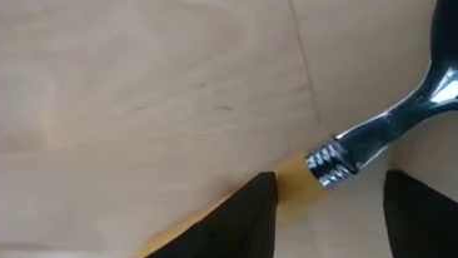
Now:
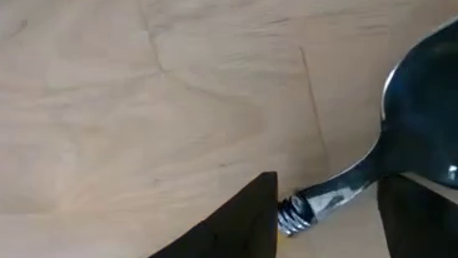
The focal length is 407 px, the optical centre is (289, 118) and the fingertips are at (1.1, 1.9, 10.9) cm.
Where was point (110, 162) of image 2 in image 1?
[92, 90]
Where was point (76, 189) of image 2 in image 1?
[62, 123]
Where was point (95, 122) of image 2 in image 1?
[75, 47]
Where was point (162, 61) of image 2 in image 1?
out of view
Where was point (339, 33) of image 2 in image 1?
out of view
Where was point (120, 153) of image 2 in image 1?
[101, 80]
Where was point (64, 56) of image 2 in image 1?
out of view
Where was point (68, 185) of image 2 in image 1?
[53, 119]
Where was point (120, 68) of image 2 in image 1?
out of view
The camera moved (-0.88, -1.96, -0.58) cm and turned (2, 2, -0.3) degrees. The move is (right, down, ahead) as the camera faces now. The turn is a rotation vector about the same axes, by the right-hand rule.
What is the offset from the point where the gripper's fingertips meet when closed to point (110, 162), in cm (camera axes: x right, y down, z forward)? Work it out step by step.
Match in image 1: (92, 90)
Lens distortion: small
With the camera's turn undone = (92, 90) rotated by (-2, -2, 0.3) degrees = (75, 103)
Parallax in y = 103 - 162 = -59 px
Pixels from centre = 103 - 118 = -15 px
Depth = (focal length * move down - pixels from centre * move ahead) / parallax = (407 * (-1.96) - (-15) * (-0.58)) / (-59) = (-797.72 - 8.7) / (-59) = -806.42 / (-59) = 13.7 cm
Right of the camera = (x - centre x) * depth / focal length = (110 - 289) * 13.7 / 407 = -6.0 cm
Down from the camera = (y - centre y) * depth / focal length = (162 - 118) * 13.7 / 407 = 1.5 cm
From the fingertips = (right, down, depth) - fingertips = (-6.0, 1.5, 13.7) - (1.1, 1.9, 10.9) = (-7.1, -0.4, 2.8) cm
Would closing now pinch that exact spot? no
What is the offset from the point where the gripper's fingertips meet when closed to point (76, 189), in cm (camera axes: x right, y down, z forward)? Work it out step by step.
Match in image 1: (62, 123)
Lens distortion: small
With the camera's turn undone = (62, 123) rotated by (-2, -2, 0.3) degrees = (43, 136)
Parallax in y = 136 - 189 = -53 px
Pixels from centre = 136 - 118 = 18 px
Depth = (focal length * move down - pixels from centre * move ahead) / parallax = (407 * (-1.96) - 18 * (-0.58)) / (-53) = (-797.72 - (-10.44)) / (-53) = -787.28 / (-53) = 14.9 cm
Right of the camera = (x - centre x) * depth / focal length = (76 - 289) * 14.9 / 407 = -7.8 cm
Down from the camera = (y - centre y) * depth / focal length = (189 - 118) * 14.9 / 407 = 2.6 cm
From the fingertips = (right, down, depth) - fingertips = (-7.8, 2.6, 14.9) - (1.1, 1.9, 10.9) = (-8.9, 0.7, 4.0) cm
Would closing now pinch that exact spot? no
